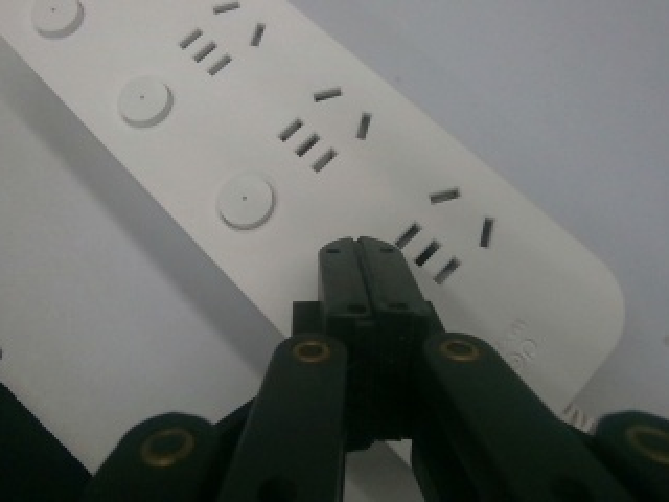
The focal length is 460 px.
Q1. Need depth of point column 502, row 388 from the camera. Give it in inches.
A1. About 2.5 in.

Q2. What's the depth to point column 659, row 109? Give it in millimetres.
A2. About 160 mm.

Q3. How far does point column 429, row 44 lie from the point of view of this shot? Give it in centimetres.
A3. About 16.5 cm.

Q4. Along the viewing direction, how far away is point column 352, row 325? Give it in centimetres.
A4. About 7.6 cm.

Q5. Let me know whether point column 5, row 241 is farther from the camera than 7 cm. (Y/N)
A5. Y.

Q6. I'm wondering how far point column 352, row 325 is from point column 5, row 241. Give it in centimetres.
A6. About 13.2 cm.

